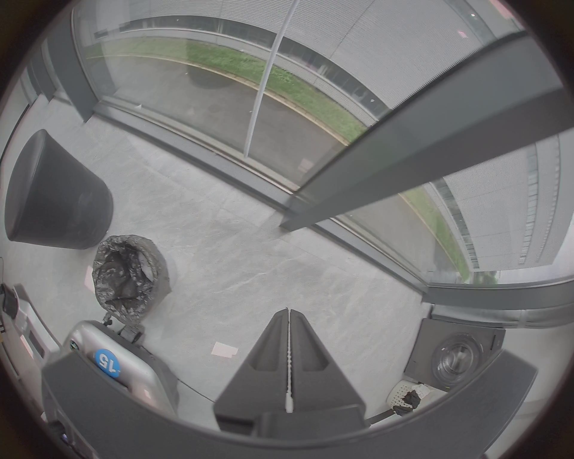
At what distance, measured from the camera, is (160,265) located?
34.5 centimetres

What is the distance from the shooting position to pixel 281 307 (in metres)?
0.657
